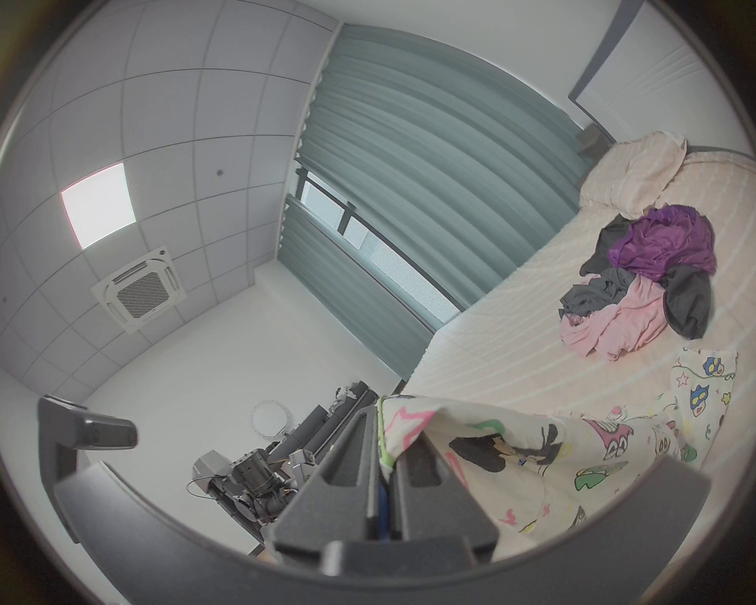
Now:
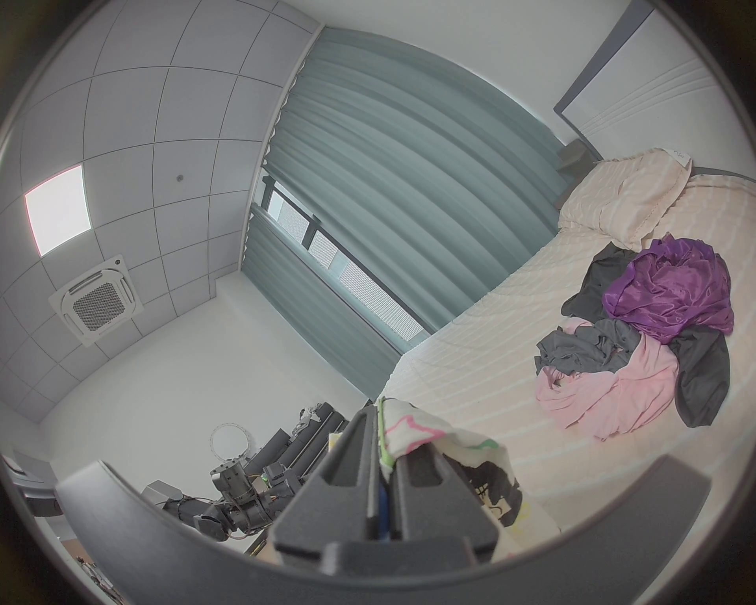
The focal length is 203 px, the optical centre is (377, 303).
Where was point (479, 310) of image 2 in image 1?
[509, 284]
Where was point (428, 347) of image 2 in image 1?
[463, 321]
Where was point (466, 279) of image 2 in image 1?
[496, 258]
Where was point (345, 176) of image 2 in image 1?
[379, 164]
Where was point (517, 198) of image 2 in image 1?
[541, 180]
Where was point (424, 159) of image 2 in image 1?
[453, 146]
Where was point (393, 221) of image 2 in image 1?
[425, 204]
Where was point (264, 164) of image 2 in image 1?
[297, 157]
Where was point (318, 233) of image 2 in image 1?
[352, 219]
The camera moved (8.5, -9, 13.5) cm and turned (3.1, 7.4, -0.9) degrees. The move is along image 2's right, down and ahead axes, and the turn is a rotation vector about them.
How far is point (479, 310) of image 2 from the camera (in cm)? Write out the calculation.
In image 1: (509, 284)
Lens distortion: too large to triangulate
Estimated depth ≈ 109.9 cm
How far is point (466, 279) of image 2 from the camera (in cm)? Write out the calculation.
In image 1: (496, 258)
Lens distortion: too large to triangulate
Estimated depth ≈ 149.1 cm
